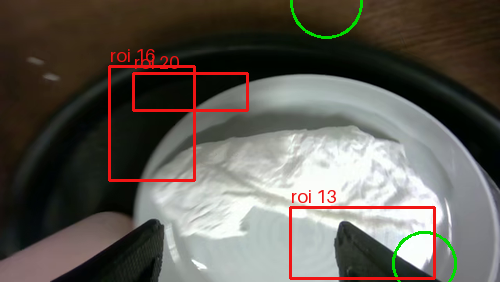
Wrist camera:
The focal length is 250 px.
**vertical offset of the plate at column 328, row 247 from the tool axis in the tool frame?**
Just 2 in down.

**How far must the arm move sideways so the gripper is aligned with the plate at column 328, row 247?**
It's 2 in right.

